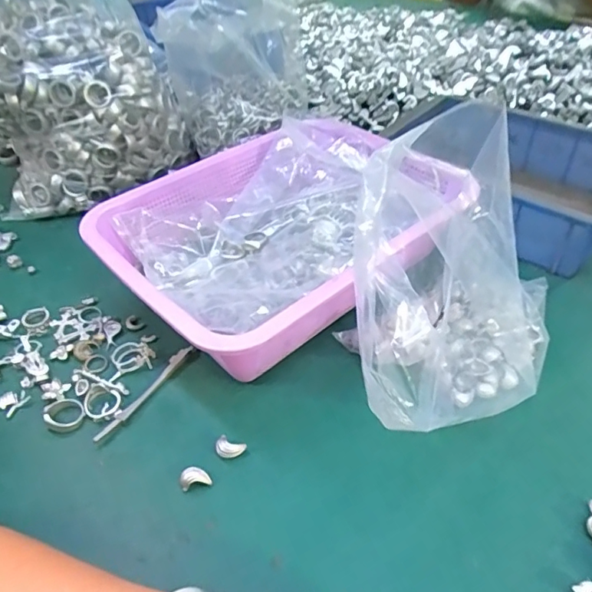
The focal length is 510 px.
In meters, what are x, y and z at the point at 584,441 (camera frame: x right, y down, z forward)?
(0.196, 0.099, 0.344)

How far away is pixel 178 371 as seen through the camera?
1.323 feet

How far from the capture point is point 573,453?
33.9cm

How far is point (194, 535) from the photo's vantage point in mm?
311

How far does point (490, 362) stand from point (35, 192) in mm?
495

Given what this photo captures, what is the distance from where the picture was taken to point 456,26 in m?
0.979

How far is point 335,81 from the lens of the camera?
803 mm

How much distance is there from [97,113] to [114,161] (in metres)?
0.050

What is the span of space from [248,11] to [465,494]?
1.744ft

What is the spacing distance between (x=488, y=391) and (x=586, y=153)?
0.340 metres

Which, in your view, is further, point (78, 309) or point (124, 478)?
point (78, 309)

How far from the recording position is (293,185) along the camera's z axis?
498 mm

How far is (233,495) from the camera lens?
1.083ft

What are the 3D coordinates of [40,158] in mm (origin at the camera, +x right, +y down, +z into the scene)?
(-271, -146, 536)

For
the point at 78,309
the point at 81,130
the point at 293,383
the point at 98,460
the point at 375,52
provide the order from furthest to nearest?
the point at 375,52 > the point at 81,130 > the point at 78,309 > the point at 293,383 > the point at 98,460

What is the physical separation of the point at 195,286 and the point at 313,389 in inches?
4.94

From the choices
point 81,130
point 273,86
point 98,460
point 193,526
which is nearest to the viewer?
point 193,526

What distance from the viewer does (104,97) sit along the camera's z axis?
0.507 metres

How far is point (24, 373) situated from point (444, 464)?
1.062 ft

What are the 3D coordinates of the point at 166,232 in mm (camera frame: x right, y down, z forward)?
(-117, -57, 456)

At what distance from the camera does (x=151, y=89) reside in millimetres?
535

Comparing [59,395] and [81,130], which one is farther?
[81,130]
